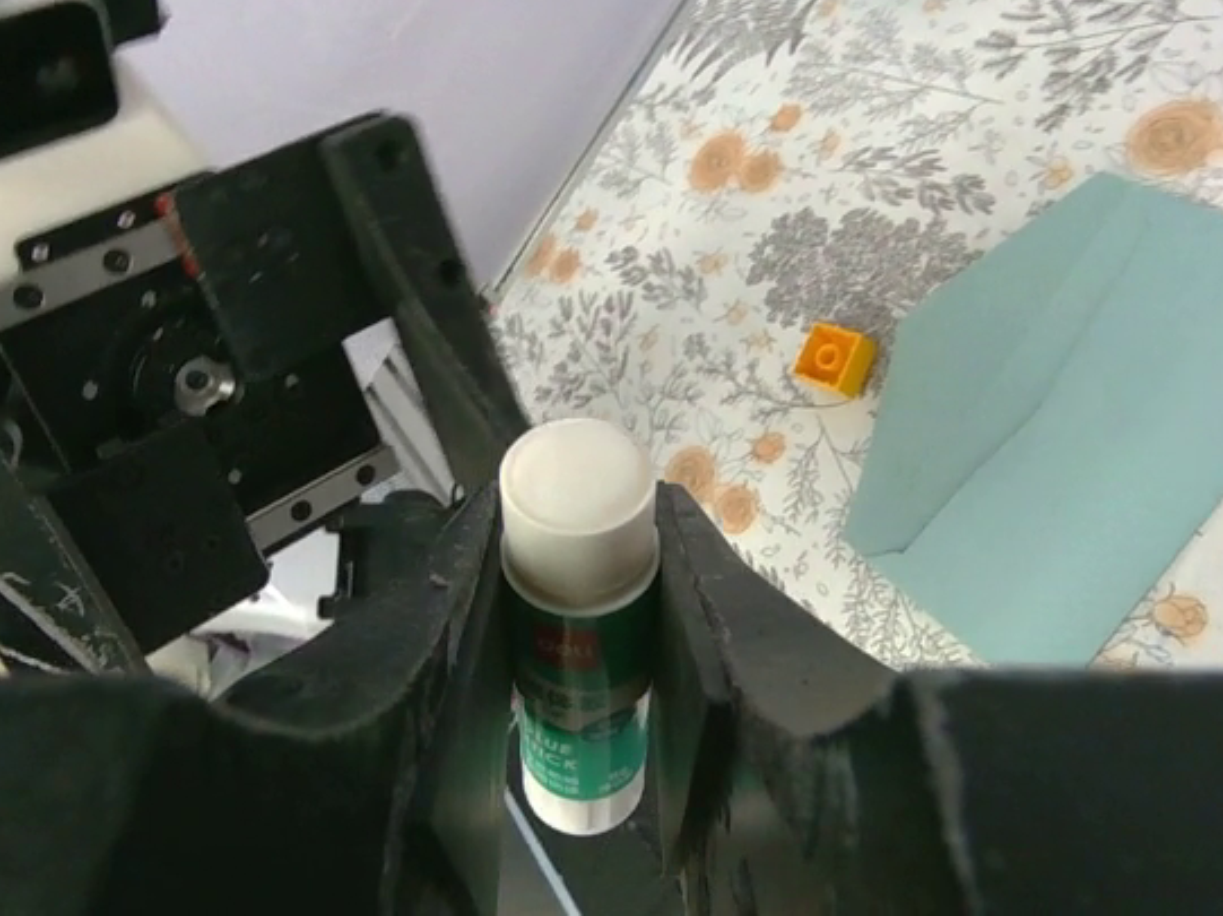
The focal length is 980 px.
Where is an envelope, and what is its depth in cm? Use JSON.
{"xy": [1108, 363], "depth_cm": 43.9}
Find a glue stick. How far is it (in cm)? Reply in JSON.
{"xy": [575, 469], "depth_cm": 10.9}
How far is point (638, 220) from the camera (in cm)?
69.3
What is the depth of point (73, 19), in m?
0.194
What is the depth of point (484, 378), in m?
0.226
